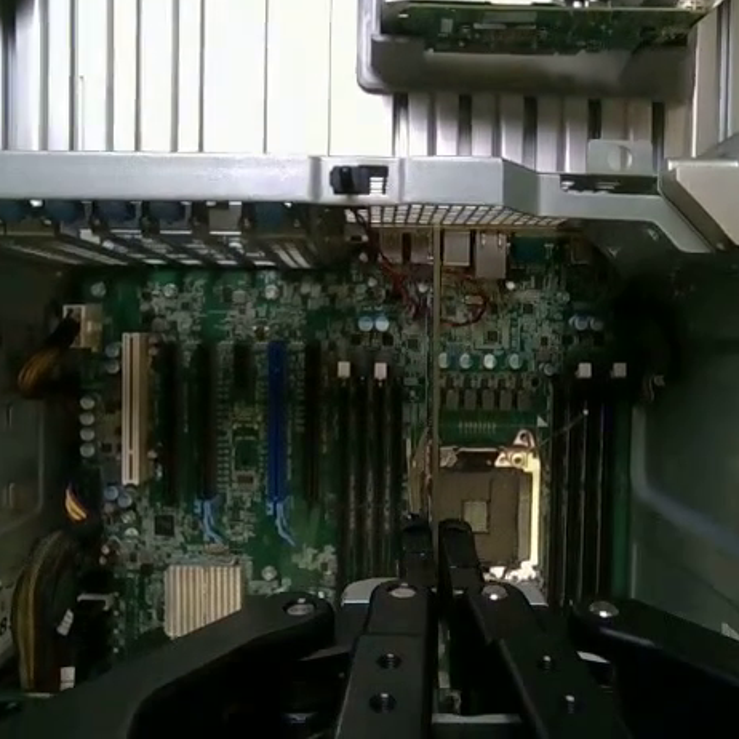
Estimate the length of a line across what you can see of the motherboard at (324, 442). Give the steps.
Actual size ≈ 28.9 cm
Endpoints: (80, 465), (574, 419)
Size in pixels = √((574 - 80)² + (465 - 419)²) = 496 px
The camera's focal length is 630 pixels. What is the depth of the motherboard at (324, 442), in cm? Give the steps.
Depth = focal length · actual size / size in pixels = 630 · 28.9 / 496 = 36.7 cm
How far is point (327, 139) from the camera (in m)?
0.380
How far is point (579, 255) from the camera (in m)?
0.356
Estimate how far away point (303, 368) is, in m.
0.366
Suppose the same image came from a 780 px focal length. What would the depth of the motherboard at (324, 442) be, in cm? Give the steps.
Depth = focal length · actual size / size in pixels = 780 · 28.9 / 496 = 45.4 cm
